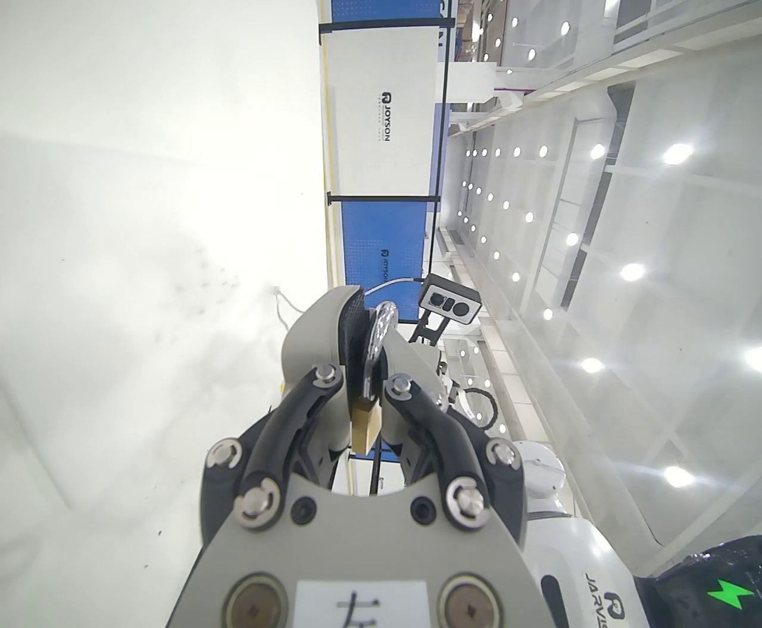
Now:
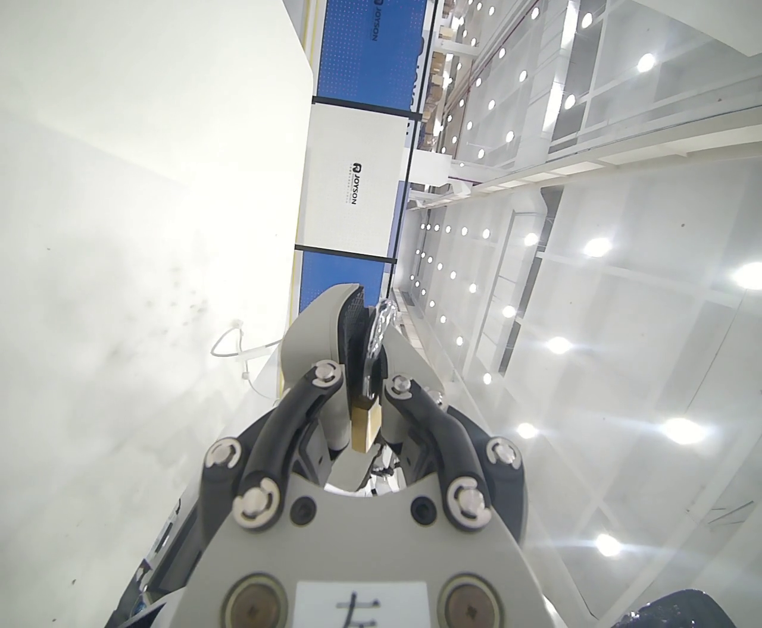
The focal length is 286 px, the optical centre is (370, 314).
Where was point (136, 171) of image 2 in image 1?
[131, 160]
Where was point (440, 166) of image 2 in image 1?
[484, 78]
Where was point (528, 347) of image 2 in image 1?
[595, 277]
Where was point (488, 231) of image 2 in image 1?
[546, 148]
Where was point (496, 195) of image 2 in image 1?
[554, 103]
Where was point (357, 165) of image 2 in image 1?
[386, 95]
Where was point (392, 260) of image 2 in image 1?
[434, 198]
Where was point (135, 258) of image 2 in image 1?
[153, 248]
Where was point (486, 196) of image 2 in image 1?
[540, 106]
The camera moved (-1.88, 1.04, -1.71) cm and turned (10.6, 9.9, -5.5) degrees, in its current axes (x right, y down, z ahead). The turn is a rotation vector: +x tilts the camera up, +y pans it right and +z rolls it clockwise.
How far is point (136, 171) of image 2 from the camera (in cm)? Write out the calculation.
Match in image 1: (131, 160)
Lens distortion: too large to triangulate
Estimated depth: about 17.5 cm
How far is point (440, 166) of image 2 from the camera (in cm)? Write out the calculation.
Match in image 1: (484, 78)
Lens distortion: too large to triangulate
Estimated depth: about 515.9 cm
